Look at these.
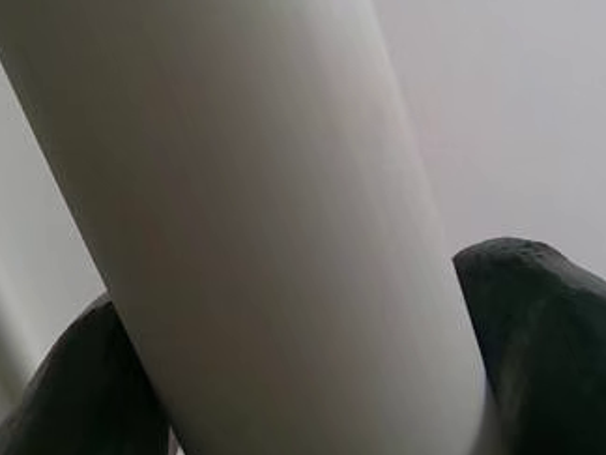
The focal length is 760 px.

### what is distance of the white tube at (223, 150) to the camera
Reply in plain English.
The depth at the white tube at (223, 150) is 59 mm.

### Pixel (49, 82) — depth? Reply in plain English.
The depth at pixel (49, 82) is 61 mm.

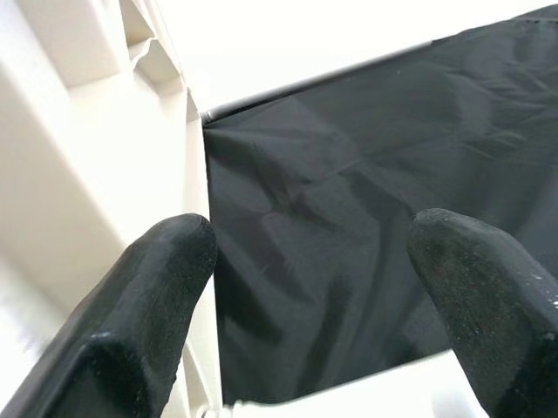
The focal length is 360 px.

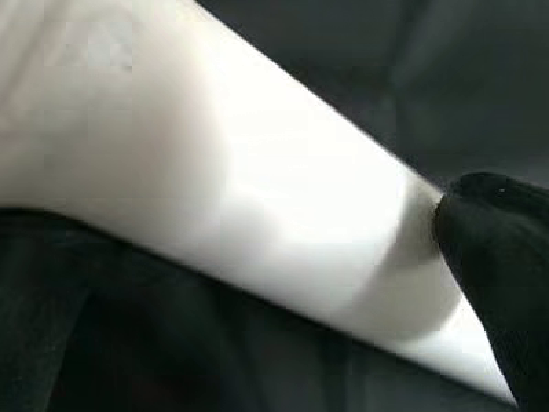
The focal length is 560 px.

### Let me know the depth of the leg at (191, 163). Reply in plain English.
The leg at (191, 163) sits 72 mm from the camera.

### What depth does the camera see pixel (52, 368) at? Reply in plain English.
The z-distance from the camera to pixel (52, 368) is 70 mm.

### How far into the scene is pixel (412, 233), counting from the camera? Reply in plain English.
Measured from the camera, pixel (412, 233) is 98 mm away.

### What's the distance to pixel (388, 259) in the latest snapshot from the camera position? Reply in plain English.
Pixel (388, 259) in the latest snapshot is at a depth of 97 mm.

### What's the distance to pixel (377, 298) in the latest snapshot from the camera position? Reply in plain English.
Looking through the camera, pixel (377, 298) in the latest snapshot is about 101 mm away.

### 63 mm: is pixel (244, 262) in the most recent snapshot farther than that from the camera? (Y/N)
Y

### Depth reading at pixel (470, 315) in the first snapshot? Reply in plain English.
From the lens, pixel (470, 315) in the first snapshot is about 78 mm away.

